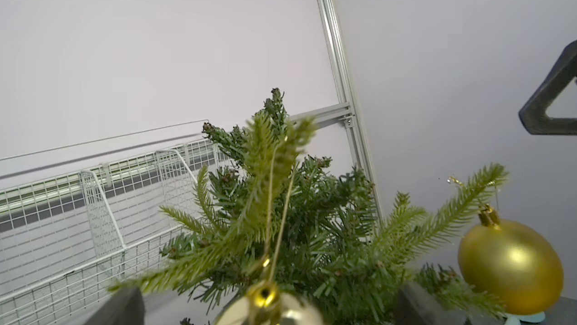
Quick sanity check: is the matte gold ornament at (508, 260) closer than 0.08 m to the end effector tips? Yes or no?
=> No.
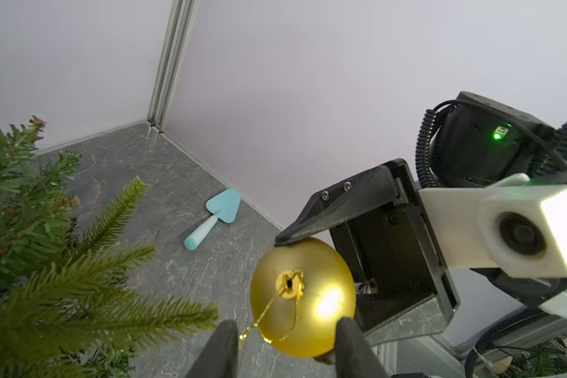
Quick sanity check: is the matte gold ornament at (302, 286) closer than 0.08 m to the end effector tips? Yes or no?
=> Yes.
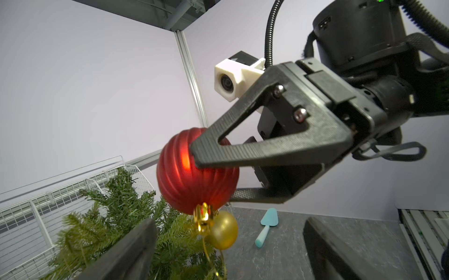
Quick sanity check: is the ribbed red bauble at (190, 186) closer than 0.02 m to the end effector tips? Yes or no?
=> No.
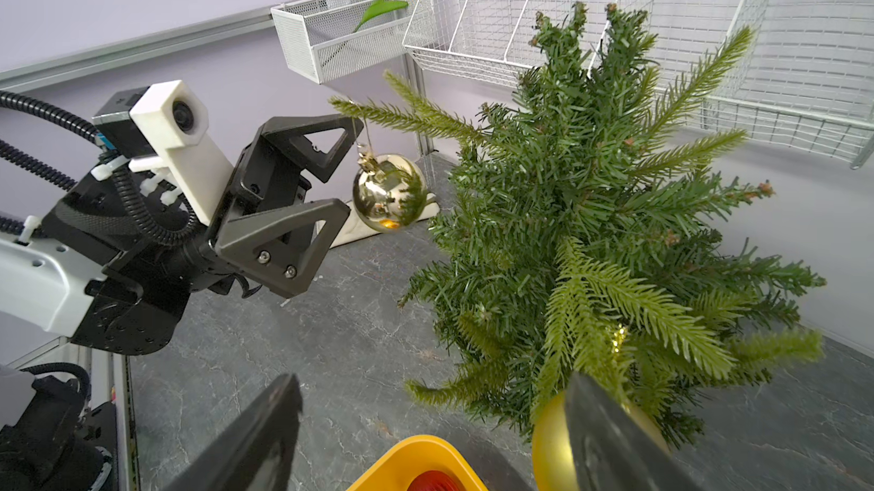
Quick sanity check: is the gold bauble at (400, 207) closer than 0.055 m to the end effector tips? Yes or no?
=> No.
